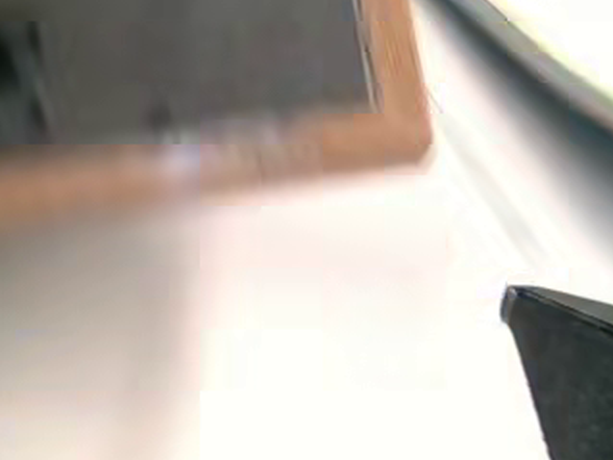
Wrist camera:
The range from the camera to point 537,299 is 10.2 centimeters.
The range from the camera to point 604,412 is 8.6 centimeters.
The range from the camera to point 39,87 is 13.5 centimeters.
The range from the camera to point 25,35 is 13.6 centimeters.
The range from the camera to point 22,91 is 13.5 centimeters.
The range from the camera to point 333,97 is 14.2 centimeters.
